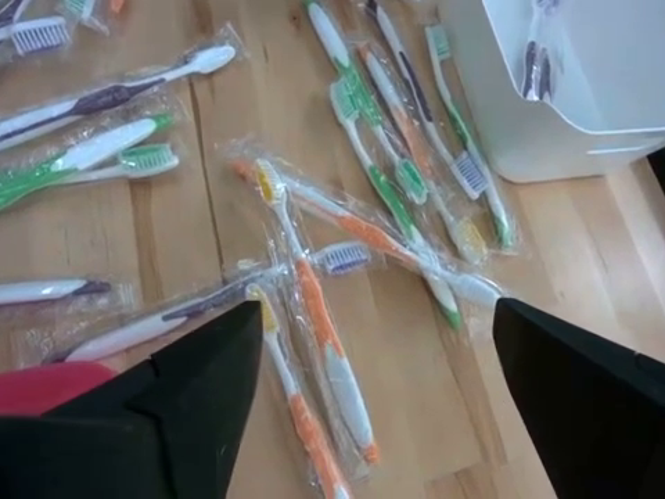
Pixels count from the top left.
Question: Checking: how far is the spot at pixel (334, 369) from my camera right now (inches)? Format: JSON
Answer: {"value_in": 9.8}

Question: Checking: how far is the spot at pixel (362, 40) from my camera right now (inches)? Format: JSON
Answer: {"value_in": 13.2}

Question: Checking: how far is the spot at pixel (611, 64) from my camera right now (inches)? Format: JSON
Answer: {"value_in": 13.6}

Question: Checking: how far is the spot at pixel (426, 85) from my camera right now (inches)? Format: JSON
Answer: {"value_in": 13.2}

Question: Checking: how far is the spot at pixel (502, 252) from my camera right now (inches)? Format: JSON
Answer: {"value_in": 11.9}

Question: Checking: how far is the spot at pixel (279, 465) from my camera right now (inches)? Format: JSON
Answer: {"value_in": 9.3}

